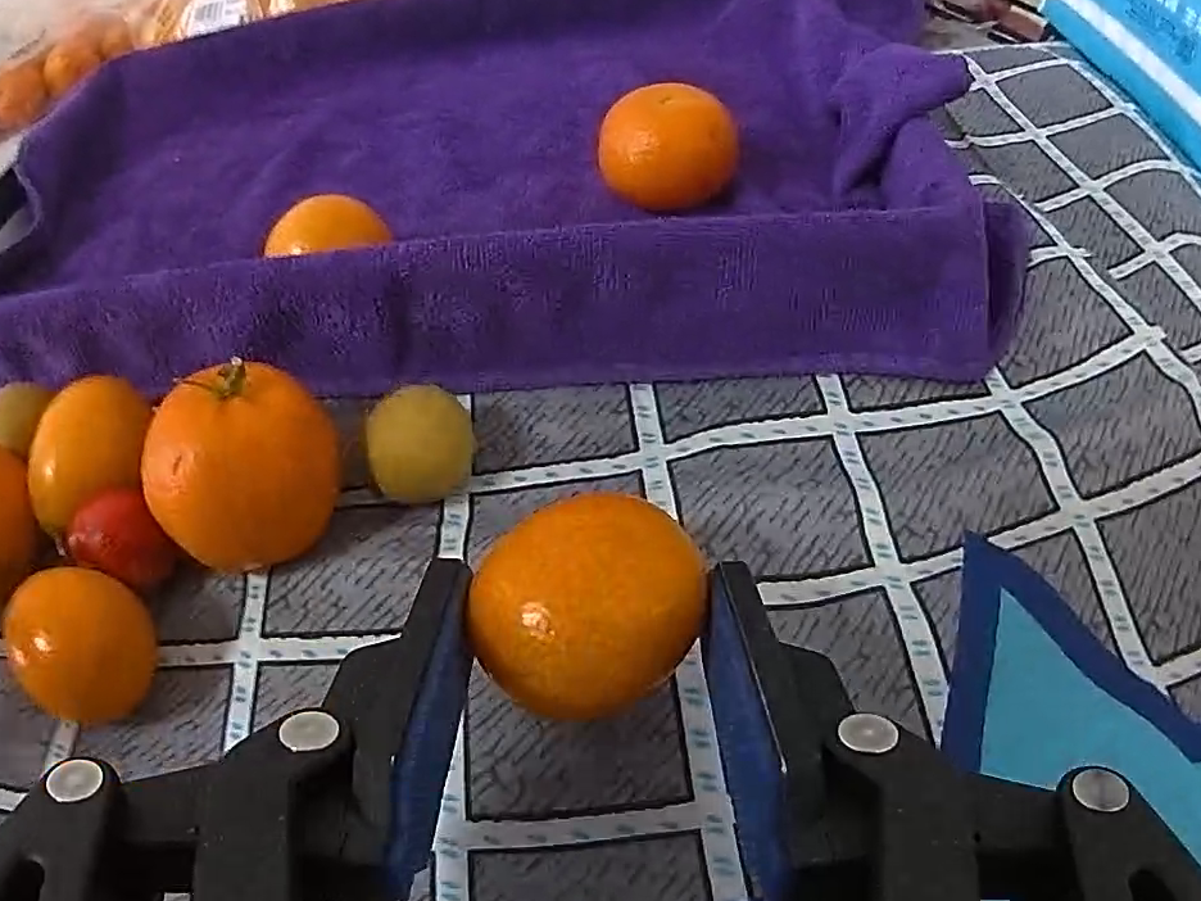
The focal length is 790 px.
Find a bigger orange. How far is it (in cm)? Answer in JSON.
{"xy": [590, 600], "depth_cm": 9.9}
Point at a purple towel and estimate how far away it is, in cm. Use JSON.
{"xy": [456, 108], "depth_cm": 28.2}
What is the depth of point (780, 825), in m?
0.07
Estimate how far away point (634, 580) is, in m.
0.10
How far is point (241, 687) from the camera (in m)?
0.13
